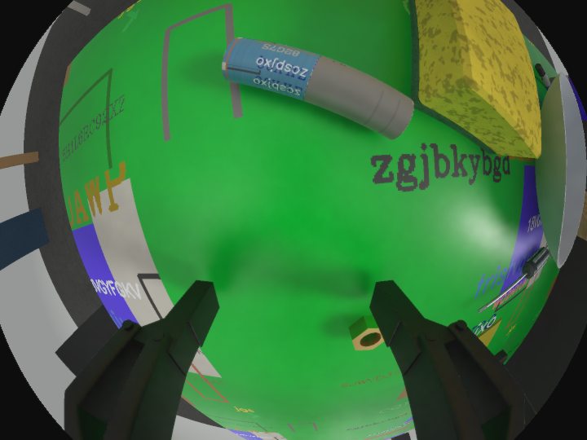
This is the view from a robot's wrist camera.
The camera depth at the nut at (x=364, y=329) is 3.3 inches.
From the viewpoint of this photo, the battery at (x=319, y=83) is 1.9 inches away.
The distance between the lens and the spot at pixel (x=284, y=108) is 2.6 inches.
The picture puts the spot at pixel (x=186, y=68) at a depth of 2.3 inches.
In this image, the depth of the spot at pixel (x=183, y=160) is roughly 2.8 inches.
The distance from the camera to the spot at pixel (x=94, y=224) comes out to 3.2 inches.
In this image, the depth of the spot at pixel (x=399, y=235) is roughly 3.1 inches.
